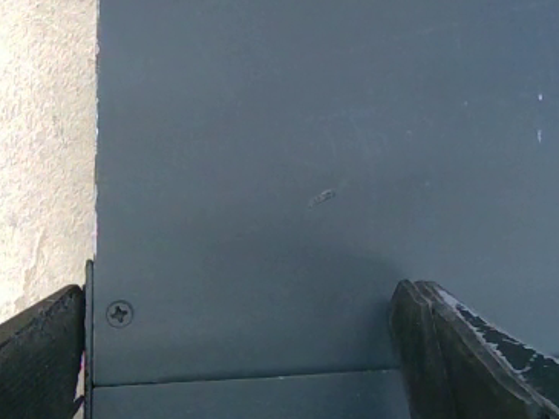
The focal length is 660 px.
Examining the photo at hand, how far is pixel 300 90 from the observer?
15.5 cm

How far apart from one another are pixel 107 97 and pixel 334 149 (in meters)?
0.053

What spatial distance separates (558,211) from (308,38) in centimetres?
7.7

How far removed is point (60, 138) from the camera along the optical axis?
0.602 feet

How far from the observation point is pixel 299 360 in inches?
5.80

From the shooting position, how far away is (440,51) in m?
0.165

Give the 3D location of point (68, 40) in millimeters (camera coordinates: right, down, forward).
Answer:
(-61, -48, 187)

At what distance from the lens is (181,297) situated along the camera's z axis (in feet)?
0.470

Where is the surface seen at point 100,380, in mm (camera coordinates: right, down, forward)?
(-37, 35, 138)

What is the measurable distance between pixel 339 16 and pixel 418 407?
0.093m

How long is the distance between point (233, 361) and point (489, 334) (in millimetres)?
58

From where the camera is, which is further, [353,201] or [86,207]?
[86,207]

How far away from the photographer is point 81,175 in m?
0.183

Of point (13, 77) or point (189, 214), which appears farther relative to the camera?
point (13, 77)

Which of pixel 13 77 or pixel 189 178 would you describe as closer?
pixel 189 178

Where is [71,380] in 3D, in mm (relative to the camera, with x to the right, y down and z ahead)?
(-39, 32, 126)

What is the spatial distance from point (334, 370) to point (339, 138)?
5.4cm

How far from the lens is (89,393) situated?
0.137 metres

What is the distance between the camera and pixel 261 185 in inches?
5.92

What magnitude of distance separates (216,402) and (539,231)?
0.089 meters

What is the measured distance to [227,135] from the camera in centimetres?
15.0
